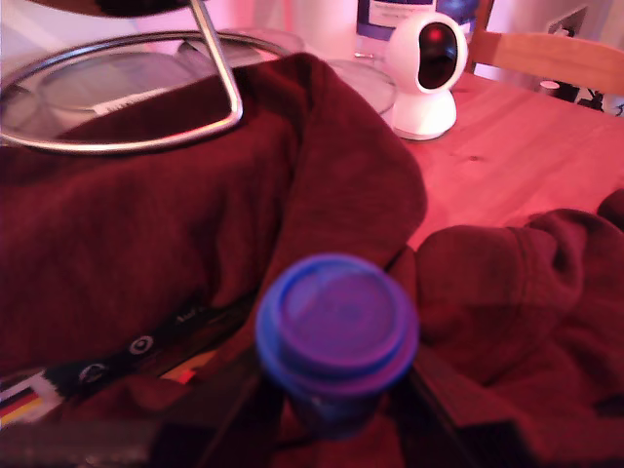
1. Find the distance between the point at (7, 152) and the camera. (in m)
0.210 meters
2. the depth at the point at (153, 308) in m?
0.203 meters
3. Camera distance of the point at (440, 172) in m?
0.432 meters
4. What's the range from the camera to the point at (109, 388) in m?
0.217 meters
5. Depth to the point at (459, 244), please. (in m)
0.283 meters
6. How far away from the viewer does the point at (265, 137) sit in m?
0.233 meters
